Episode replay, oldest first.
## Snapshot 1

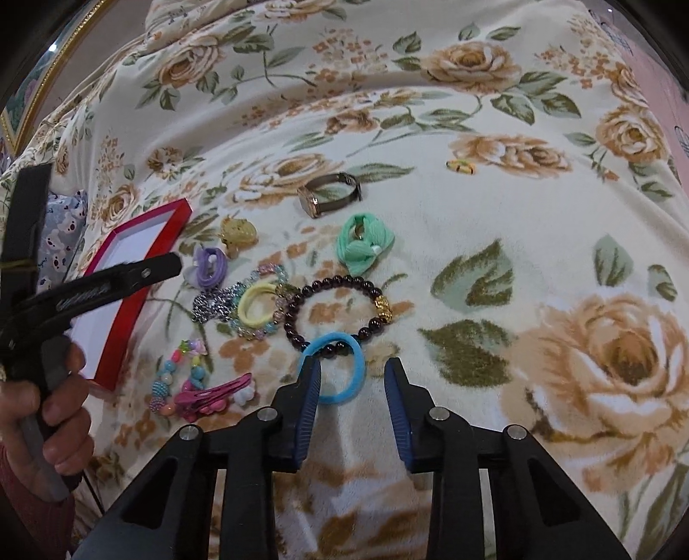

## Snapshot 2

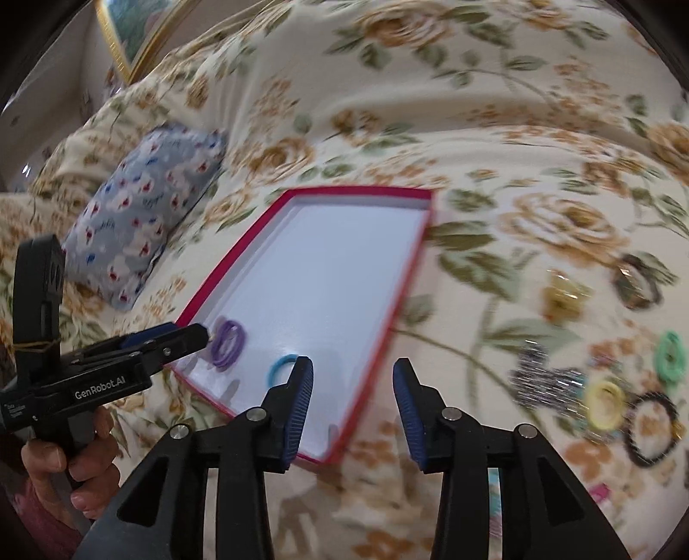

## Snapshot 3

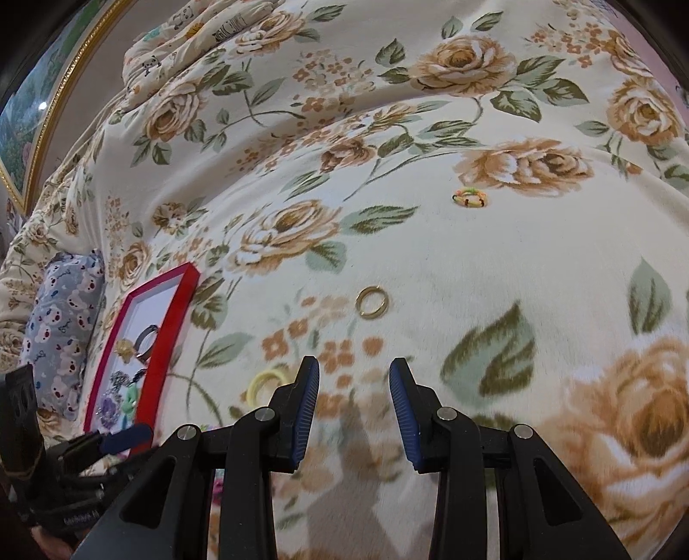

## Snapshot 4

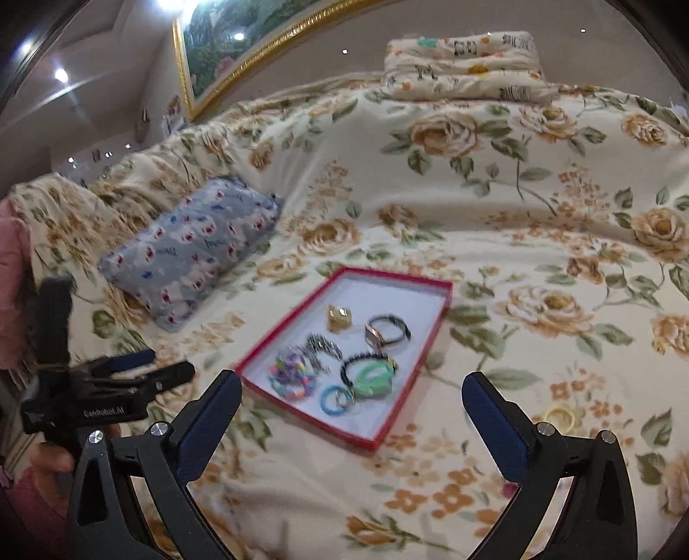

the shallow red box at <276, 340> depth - 38.7 cm
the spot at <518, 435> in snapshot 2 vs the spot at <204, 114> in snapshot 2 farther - the spot at <204, 114> in snapshot 2
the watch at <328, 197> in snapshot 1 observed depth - 24.5 cm
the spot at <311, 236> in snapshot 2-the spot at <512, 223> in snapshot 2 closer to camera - the spot at <512, 223> in snapshot 2
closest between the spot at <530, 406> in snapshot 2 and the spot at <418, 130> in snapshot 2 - the spot at <530, 406> in snapshot 2
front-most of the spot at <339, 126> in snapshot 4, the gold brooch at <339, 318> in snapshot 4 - the gold brooch at <339, 318> in snapshot 4
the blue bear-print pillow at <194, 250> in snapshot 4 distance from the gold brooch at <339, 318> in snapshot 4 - 49.0 cm
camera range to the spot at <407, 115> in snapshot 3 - 33.9 cm
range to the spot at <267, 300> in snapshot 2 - 26.9 cm
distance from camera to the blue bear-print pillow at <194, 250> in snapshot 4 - 62.3 cm
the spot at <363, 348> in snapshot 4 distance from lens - 36.0 cm
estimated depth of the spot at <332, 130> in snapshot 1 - 35.3 cm
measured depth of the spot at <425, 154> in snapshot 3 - 27.4 cm
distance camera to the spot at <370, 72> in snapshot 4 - 64.6 cm
